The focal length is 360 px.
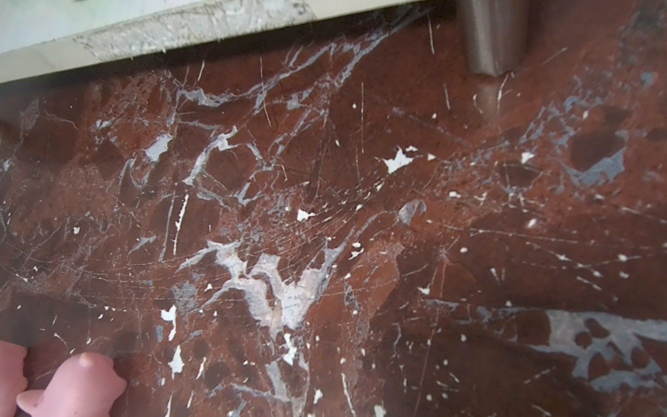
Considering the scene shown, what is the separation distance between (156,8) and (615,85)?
0.173 m

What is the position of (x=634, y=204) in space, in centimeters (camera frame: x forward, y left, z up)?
(11.4, -10.2, 0.1)

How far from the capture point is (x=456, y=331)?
0.127 metres

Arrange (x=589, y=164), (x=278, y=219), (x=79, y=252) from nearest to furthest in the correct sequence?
(x=589, y=164) → (x=278, y=219) → (x=79, y=252)

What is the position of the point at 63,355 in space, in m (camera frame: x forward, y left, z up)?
(0.222, 0.159, -0.083)

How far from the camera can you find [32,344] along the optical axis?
0.239m

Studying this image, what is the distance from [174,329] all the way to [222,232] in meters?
0.053

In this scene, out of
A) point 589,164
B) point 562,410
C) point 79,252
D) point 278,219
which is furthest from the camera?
point 79,252

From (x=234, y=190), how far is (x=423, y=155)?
0.332 ft

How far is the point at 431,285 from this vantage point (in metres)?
0.136

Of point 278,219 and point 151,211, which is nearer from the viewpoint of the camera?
point 278,219

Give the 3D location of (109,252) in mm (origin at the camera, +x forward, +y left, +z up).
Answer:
(230, 134, -26)

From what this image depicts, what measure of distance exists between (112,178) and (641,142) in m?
0.281

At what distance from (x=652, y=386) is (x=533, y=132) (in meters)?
0.090

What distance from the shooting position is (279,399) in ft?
0.492

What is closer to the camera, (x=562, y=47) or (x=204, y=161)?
(x=562, y=47)

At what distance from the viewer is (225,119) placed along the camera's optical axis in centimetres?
21.9

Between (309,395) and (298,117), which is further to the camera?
(298,117)

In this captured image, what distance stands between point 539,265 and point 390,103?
93 millimetres

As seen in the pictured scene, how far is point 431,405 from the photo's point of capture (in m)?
0.122

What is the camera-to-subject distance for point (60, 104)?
309 millimetres

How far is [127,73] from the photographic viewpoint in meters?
0.279

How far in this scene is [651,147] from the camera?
0.118 m
